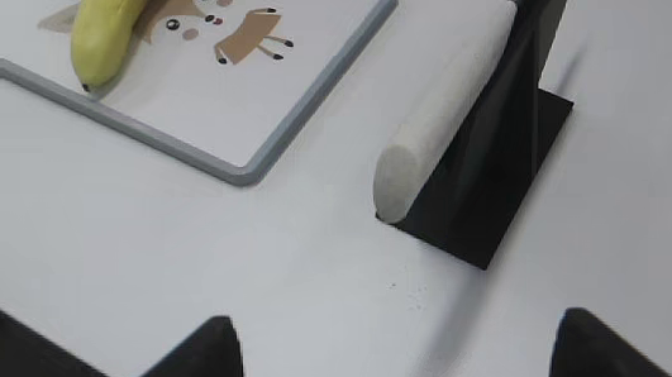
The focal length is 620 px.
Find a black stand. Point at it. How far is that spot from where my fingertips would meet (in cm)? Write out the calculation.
Where the fingertips would meet: pixel (401, 364), depth ≈ 12.1 cm
Black stand: pixel (451, 208), depth ≈ 35.3 cm
Forward = object depth - fingertip depth = 35.3 - 12.1 = 23.2 cm
Right of the fingertips ≈ 2.6 cm
Down from the fingertips ≈ -4.1 cm
Distance = √(forward² + right² + down²) = √(23.2² + 2.6² + (-4.1)²) = 23.7 cm
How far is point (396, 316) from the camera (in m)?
0.362
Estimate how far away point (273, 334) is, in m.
0.352
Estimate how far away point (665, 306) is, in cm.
37.8
